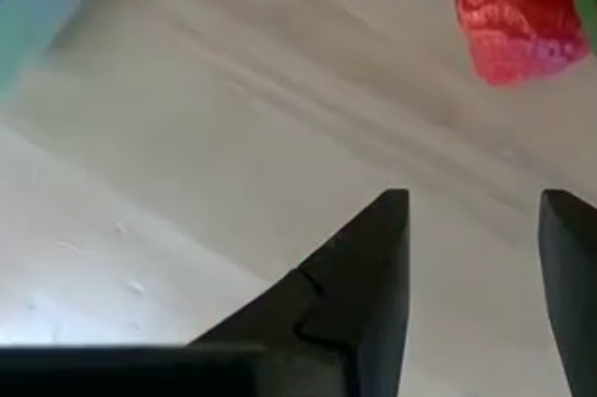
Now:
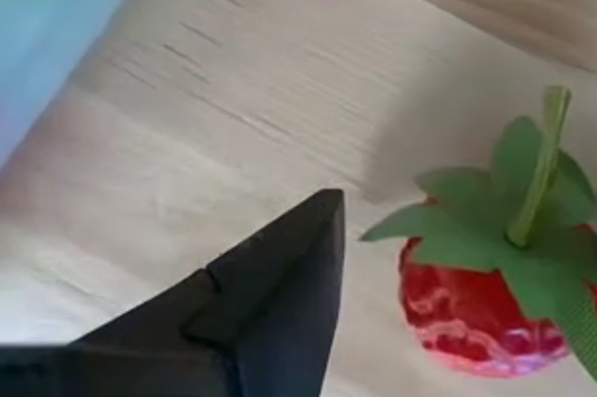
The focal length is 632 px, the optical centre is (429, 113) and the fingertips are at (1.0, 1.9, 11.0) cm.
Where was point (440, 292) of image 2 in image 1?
out of view
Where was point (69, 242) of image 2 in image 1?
out of view
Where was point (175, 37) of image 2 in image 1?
out of view
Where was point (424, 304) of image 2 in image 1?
out of view
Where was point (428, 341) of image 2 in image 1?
[477, 23]
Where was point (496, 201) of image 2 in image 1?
out of view
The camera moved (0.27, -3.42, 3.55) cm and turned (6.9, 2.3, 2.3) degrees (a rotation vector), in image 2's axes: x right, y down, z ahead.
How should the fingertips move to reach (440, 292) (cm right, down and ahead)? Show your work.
In image 1: out of view, so can't triangulate
Estimated depth ≈ 9.6 cm
Right of the camera = (x - centre x) × depth / focal length = (440 - 429) × 9.6 / 632 = 0.2 cm
Down from the camera = (y - centre y) × depth / focal length = (292 - 113) × 9.6 / 632 = 2.7 cm
Offset = (right, down, depth) - fingertips = (0.2, 2.7, 9.6) - (1.0, 1.9, 11.0) = (-0.8, 0.8, -1.4) cm
Is that point where the fingertips would close? yes
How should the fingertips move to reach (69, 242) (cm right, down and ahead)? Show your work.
In image 1: out of view, so can't triangulate
Estimated depth ≈ 12.2 cm
Right of the camera = (x - centre x) × depth / focal length = (69 - 429) × 12.2 / 632 = -6.9 cm
Down from the camera = (y - centre y) × depth / focal length = (242 - 113) × 12.2 / 632 = 2.5 cm
Offset = (right, down, depth) - fingertips = (-6.9, 2.5, 12.2) - (1.0, 1.9, 11.0) = (-7.9, 0.6, 1.2) cm
Is that point where the fingertips would close? no
